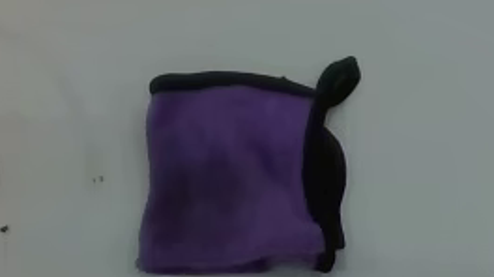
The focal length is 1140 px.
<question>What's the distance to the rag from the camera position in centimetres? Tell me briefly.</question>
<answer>58.5 cm from the camera.</answer>
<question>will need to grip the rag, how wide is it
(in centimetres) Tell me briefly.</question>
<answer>Something like 10.3 cm.</answer>
